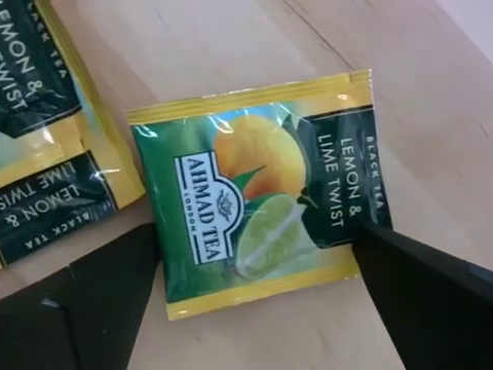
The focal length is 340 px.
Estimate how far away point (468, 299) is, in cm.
6.4
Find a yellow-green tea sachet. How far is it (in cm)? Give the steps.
Position in the image: (253, 245)
Edge pixels: (248, 91), (288, 290)
Apparent span = √((288 − 248)² + (290 − 91)²) = 203 px
Actual span ≈ 5.6 cm
Distance = focal length × actual span ÷ apparent span = 340 × 5.6 ÷ 203 = 9.4 cm
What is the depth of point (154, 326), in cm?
9.8
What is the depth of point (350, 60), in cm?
9.0
